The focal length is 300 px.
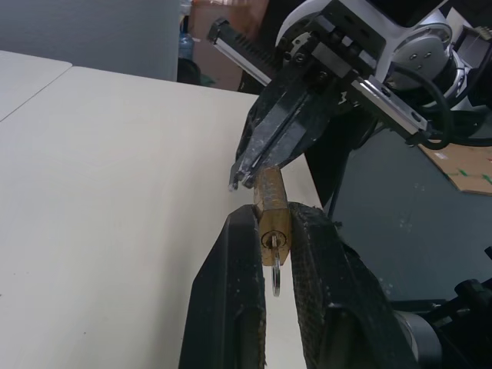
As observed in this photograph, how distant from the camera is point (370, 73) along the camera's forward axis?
0.453 feet

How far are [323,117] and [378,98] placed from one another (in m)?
0.026

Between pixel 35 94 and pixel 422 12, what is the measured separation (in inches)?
17.36

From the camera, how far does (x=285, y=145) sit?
128mm

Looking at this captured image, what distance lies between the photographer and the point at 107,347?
17.9 cm

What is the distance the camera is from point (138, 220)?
0.829 ft

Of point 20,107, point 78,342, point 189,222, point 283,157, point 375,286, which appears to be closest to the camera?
point 375,286

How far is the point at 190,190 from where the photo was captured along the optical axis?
0.958ft

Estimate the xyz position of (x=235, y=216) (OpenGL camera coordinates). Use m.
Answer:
(-0.003, -0.009, -0.089)

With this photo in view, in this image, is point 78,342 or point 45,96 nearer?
point 78,342

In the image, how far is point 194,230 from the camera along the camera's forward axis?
255 millimetres

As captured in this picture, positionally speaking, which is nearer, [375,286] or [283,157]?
[375,286]

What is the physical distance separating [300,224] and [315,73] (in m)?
0.084

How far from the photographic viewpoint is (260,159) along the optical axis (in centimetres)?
12.1

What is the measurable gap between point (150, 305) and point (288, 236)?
14.8 centimetres

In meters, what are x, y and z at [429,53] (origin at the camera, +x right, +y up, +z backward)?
(0.139, 0.100, -0.226)

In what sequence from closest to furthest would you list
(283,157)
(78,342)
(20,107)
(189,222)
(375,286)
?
1. (375,286)
2. (283,157)
3. (78,342)
4. (189,222)
5. (20,107)

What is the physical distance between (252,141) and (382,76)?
7.5 centimetres

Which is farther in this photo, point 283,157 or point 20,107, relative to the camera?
point 20,107

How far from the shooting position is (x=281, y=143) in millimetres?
127

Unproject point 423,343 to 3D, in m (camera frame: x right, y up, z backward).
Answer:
(0.206, -0.184, -0.348)

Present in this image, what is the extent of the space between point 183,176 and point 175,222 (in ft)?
0.208

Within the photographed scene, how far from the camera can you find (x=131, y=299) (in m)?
0.202
